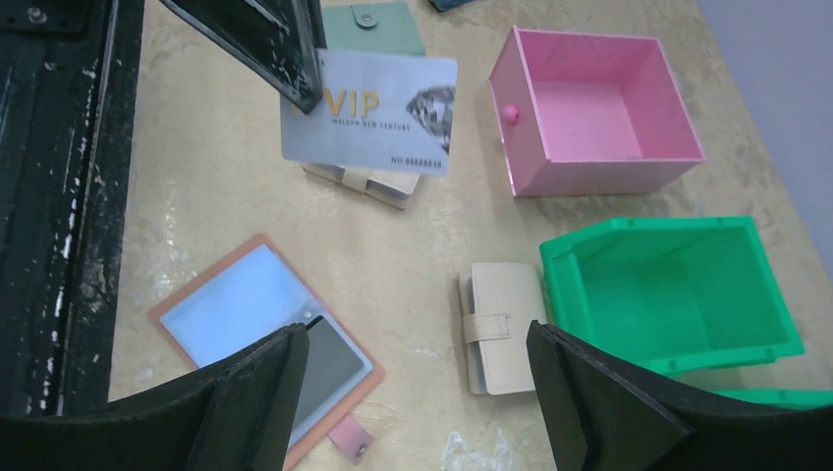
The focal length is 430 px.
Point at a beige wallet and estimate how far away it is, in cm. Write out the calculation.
Location: (501, 298)
Edge pixels: (497, 263), (512, 392)
Size in the image = sqrt((512 - 497)^2 + (392 - 263)^2) = 130 px
Real size ≈ 10.4 cm
Depth = focal length * real size / size in the image = 430 * 10.4 / 130 = 34.4 cm
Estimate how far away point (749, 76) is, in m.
0.545
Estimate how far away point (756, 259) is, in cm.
35.7
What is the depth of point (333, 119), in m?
0.207
